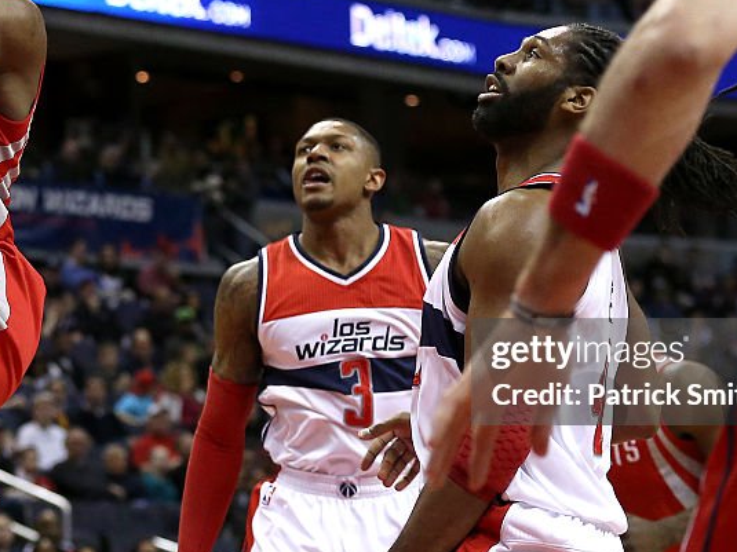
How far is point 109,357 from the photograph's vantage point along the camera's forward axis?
1674 cm

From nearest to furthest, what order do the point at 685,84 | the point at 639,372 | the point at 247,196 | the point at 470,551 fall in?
the point at 685,84, the point at 470,551, the point at 639,372, the point at 247,196

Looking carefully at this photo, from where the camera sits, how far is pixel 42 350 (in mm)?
16491

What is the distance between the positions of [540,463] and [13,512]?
9.61 metres

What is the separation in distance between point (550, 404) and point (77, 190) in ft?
59.6

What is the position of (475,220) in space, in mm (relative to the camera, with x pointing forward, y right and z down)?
(3955, 242, -124)

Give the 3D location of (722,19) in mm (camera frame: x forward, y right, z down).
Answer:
(2408, 487, -352)

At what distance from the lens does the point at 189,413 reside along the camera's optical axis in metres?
16.5

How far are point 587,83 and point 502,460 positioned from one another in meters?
1.02

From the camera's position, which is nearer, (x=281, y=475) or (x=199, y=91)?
(x=281, y=475)

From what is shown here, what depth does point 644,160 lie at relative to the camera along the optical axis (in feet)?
8.09

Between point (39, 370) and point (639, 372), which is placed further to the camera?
point (39, 370)

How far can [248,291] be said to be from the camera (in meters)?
6.18

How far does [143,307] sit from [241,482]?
3.83 m

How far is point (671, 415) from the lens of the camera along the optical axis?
17.5ft

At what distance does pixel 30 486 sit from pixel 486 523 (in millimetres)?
9484

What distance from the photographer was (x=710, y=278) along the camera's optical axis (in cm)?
2581

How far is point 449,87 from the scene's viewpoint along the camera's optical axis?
25.0 m

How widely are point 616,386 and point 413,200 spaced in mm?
21254

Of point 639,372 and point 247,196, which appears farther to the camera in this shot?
point 247,196

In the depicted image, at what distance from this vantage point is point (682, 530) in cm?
531

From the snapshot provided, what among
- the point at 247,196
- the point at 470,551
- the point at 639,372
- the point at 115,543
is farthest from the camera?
the point at 247,196

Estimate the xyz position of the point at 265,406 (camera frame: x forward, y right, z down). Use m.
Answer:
(6.21, -0.37, 0.46)
